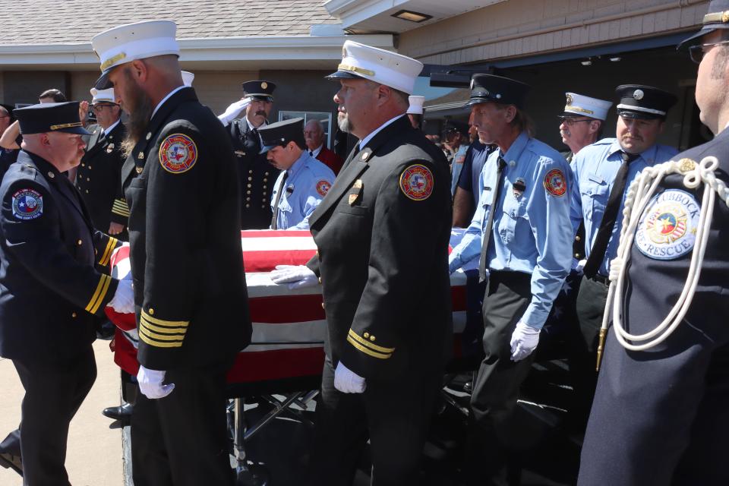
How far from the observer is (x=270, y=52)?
9.30m

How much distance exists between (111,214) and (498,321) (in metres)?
3.64

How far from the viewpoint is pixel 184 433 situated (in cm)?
217

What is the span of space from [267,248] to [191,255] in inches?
50.4

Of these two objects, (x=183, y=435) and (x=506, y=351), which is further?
(x=506, y=351)

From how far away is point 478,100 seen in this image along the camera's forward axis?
2.91 meters

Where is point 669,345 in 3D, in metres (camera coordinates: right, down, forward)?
(0.55, 0.19, 1.10)

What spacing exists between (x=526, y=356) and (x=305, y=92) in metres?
8.25

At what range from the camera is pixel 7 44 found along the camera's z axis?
11.0 m

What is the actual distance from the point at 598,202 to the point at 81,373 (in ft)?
9.05

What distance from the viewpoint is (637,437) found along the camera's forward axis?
44.4 inches

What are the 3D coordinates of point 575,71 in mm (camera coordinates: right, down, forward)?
(2958, -2414, 8516)

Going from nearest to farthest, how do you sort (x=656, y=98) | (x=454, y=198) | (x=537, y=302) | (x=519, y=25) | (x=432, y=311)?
(x=432, y=311)
(x=537, y=302)
(x=656, y=98)
(x=454, y=198)
(x=519, y=25)

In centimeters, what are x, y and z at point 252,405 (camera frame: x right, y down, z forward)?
(-76, 109, 409)

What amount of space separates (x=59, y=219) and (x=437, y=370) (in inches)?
65.3

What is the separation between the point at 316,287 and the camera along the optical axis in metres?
2.89

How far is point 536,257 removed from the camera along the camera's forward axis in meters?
2.72

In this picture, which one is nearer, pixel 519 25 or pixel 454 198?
pixel 454 198

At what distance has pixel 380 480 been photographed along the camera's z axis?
7.23 feet

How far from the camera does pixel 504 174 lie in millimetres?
2840

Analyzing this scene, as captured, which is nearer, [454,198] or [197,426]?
[197,426]

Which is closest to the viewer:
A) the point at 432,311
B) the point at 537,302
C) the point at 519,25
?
the point at 432,311

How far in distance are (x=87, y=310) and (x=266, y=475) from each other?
1.24 m
